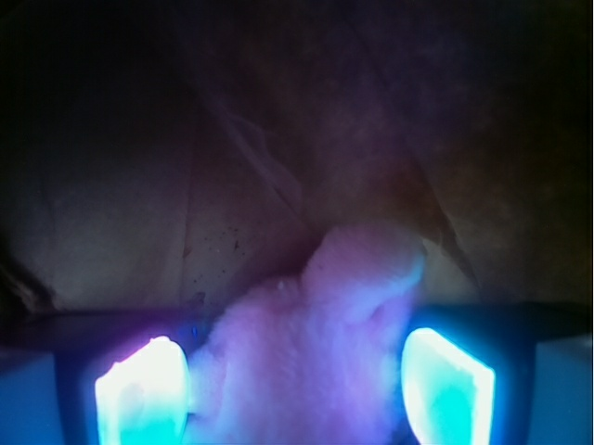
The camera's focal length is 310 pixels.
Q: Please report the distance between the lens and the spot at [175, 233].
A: 9.2 centimetres.
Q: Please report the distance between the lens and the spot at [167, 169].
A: 9.0 centimetres.
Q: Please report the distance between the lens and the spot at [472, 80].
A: 7.9 centimetres.
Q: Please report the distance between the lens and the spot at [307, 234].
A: 9.3 centimetres.
